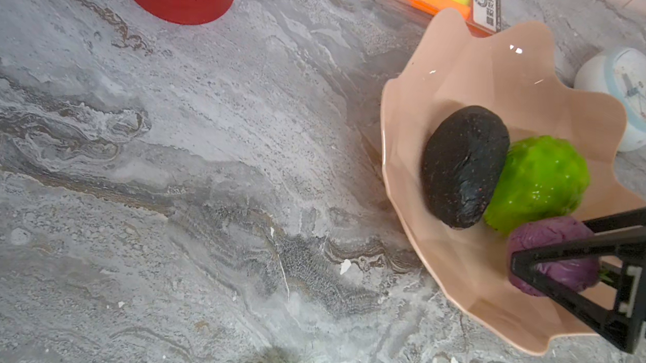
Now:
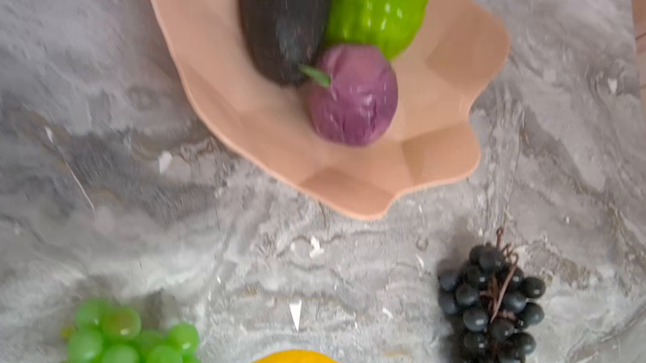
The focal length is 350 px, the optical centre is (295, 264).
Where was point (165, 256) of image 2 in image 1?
[331, 344]
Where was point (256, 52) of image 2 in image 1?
[434, 198]
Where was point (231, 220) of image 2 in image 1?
[387, 325]
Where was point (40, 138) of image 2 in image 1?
[266, 233]
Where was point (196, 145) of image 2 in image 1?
[370, 258]
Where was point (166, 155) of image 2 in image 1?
[346, 261]
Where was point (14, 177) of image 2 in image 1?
[243, 258]
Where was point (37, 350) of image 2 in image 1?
out of view
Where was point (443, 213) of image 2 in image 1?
[576, 362]
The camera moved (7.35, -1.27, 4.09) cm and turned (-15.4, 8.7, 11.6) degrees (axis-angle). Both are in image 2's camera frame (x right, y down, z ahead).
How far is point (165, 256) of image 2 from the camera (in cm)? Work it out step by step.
Match in image 1: (331, 344)
Lens distortion: small
Corrected for the turn = (331, 344) rotated by (15.4, -8.7, -11.6) degrees = (283, 246)
Disparity in x = 283 - 165 = 118 px
Pixels from centre = 283 - 295 = -12 px
Depth = (focal length * move right - pixels from centre * move ahead) / disparity = (350 * 7.35 - (-12) * 4.09) / 118 = (2572.5 - (-49.08)) / 118 = 2621.58 / 118 = 22.2 cm
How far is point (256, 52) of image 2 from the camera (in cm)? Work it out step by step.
Match in image 1: (434, 198)
Lens distortion: small, but non-square pixels can throw off triangulation
Estimated depth ≈ 22.0 cm
